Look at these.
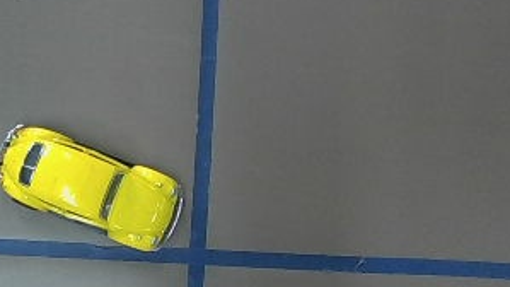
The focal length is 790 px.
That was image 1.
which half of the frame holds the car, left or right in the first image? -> left
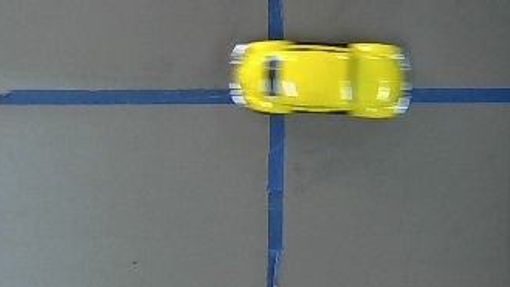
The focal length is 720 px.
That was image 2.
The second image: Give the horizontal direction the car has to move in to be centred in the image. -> left
